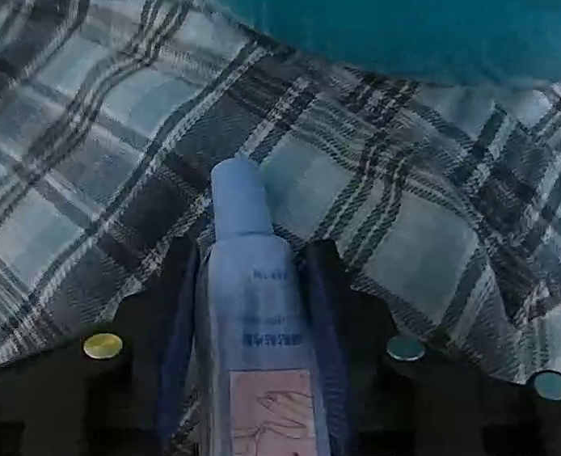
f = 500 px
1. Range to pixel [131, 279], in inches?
~5.5 in.
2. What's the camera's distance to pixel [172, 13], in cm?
~16.9 cm.
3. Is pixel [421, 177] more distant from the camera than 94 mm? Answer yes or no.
Yes.
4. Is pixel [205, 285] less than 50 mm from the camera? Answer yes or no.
No.
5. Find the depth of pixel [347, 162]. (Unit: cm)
~14.4 cm.
